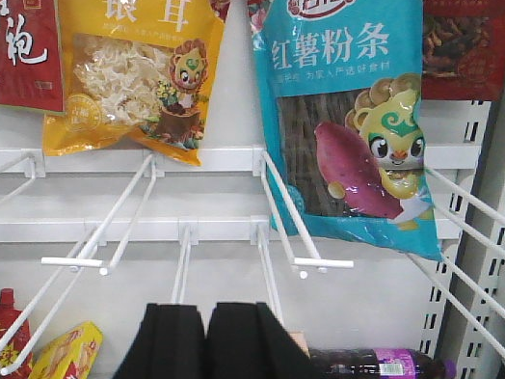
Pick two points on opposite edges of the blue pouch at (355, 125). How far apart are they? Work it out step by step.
Physical size: about 17.0 cm
Endpoints: (265, 133), (417, 121)
Apparent size = sqrt((417 - 265)^2 + (133 - 121)^2) = 152 px
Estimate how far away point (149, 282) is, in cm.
69.0
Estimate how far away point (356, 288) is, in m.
0.697
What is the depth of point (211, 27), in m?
0.523
